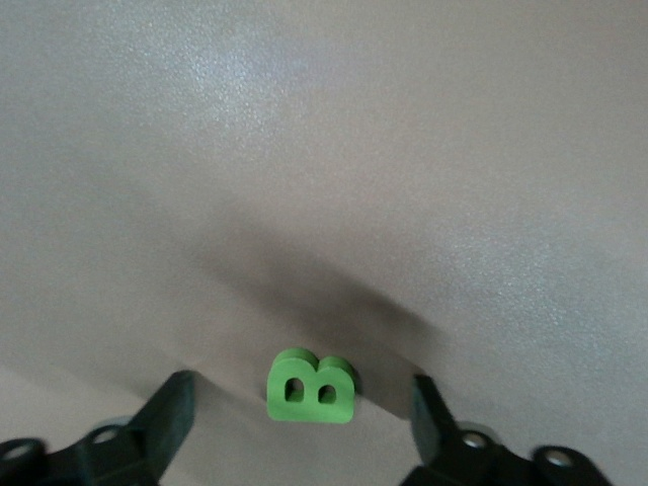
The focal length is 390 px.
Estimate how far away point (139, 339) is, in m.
0.146
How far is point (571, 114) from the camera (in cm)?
12.9
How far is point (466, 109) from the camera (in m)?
0.129
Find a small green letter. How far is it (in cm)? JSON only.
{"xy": [309, 390], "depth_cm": 13.9}
